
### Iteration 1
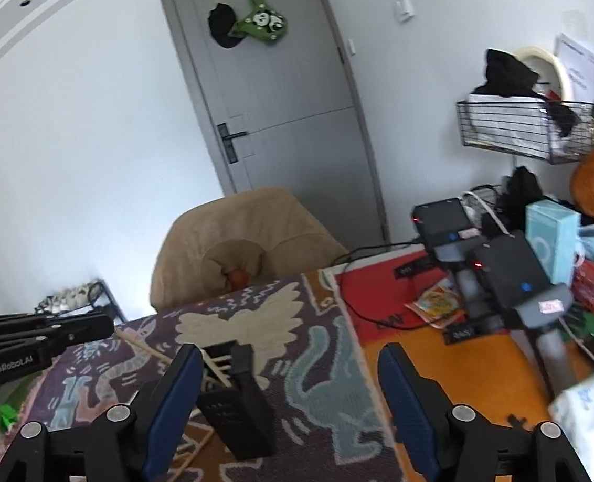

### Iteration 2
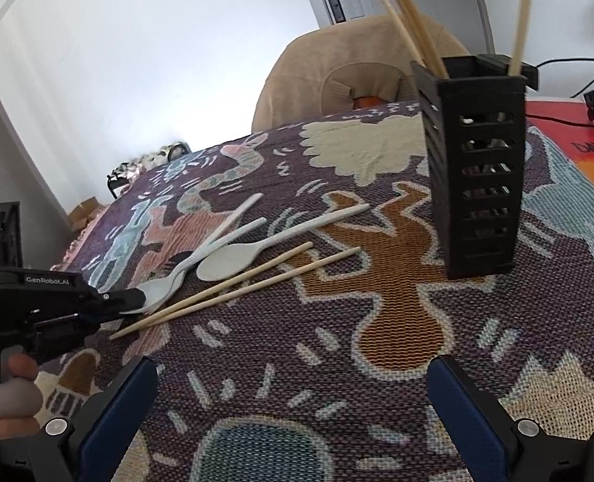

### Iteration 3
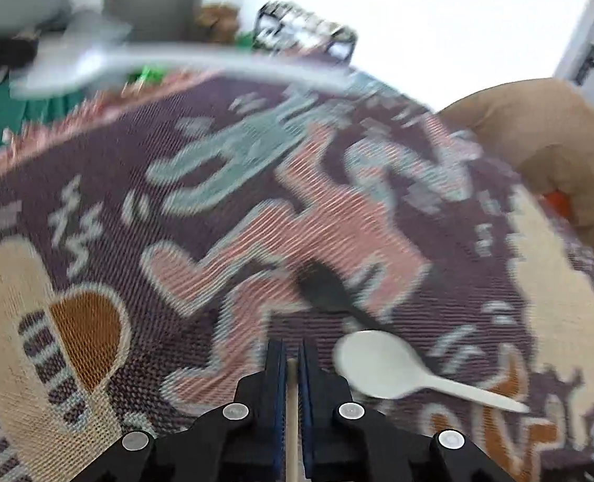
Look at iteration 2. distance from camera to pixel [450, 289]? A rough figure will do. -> 184 mm
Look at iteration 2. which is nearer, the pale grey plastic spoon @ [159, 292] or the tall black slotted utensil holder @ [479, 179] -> the tall black slotted utensil holder
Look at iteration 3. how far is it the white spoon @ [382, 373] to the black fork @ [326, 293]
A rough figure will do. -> 61 mm
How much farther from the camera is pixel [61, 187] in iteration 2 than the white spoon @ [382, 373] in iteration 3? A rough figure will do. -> 2135 mm
